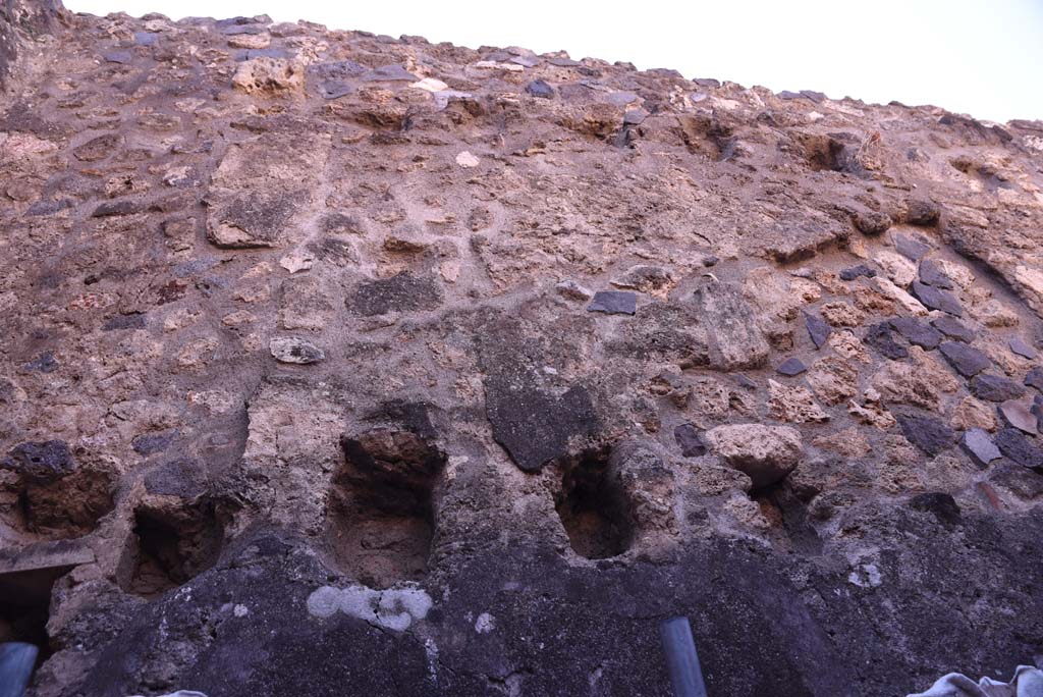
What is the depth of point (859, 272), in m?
2.645
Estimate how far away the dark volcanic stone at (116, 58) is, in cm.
320.1
